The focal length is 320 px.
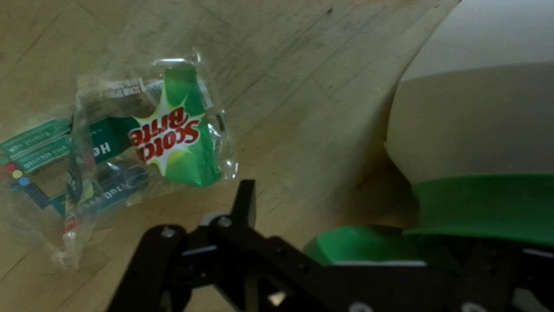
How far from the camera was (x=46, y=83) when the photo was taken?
0.549 feet

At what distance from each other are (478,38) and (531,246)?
4.62 inches

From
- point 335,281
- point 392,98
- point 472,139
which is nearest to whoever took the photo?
point 335,281

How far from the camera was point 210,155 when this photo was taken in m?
0.188

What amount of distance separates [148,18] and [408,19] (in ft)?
0.507

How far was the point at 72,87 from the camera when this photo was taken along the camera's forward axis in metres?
0.172

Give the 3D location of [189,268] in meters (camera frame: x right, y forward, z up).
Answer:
(-0.032, 0.111, -0.039)

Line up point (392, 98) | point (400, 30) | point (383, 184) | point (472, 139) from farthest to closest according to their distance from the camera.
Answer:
point (383, 184)
point (392, 98)
point (400, 30)
point (472, 139)

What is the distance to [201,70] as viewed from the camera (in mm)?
184

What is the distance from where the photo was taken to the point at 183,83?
18.0 centimetres

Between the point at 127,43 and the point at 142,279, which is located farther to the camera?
the point at 127,43

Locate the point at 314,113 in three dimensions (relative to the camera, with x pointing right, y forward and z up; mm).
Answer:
(24, 221, 30)

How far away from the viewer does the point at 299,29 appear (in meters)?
0.187

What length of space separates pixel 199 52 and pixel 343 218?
0.186 meters

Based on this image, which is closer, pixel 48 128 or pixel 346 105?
pixel 48 128

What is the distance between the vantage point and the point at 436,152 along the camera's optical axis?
0.185 meters

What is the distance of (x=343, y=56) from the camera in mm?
204

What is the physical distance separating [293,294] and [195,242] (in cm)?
4.8

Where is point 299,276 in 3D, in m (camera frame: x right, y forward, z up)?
(0.005, 0.082, -0.031)

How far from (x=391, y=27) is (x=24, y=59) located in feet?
0.676

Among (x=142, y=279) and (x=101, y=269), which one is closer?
(x=142, y=279)

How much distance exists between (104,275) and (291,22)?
0.749ft

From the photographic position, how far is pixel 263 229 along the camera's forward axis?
264 mm
